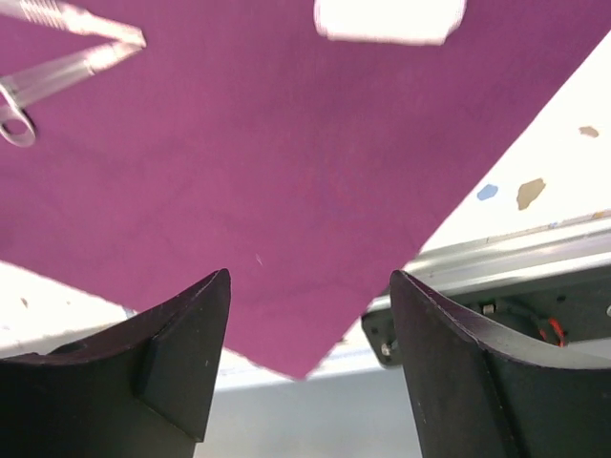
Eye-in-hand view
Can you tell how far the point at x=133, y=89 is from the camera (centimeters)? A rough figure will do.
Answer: 22
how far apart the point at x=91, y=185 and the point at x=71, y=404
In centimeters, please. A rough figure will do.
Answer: 26
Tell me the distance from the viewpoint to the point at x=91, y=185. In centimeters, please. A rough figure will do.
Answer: 27
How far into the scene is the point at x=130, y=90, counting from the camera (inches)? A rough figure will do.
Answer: 9
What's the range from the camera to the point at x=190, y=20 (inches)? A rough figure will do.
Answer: 8
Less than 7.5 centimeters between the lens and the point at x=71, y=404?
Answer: yes
